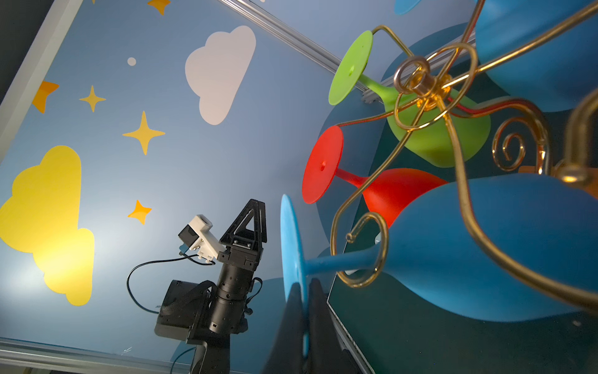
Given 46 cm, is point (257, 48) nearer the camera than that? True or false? False.
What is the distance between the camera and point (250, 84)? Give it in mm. 683 mm.
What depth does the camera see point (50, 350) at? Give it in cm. 54.2 cm.
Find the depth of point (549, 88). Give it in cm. 17.8 cm.
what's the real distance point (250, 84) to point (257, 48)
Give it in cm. 11.5 cm.
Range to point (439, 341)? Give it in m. 0.365 m.
